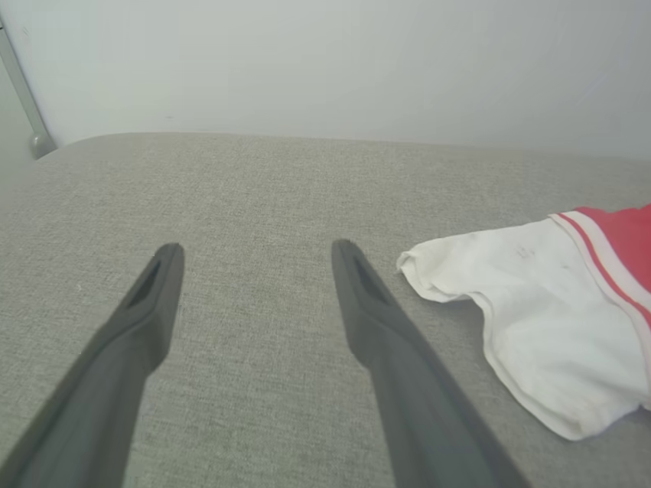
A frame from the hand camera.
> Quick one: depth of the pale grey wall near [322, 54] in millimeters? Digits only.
531
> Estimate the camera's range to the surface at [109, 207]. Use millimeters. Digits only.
275
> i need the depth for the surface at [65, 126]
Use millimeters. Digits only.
655
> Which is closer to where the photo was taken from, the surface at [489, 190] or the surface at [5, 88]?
surface at [489, 190]
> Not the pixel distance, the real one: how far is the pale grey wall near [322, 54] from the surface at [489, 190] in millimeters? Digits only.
348
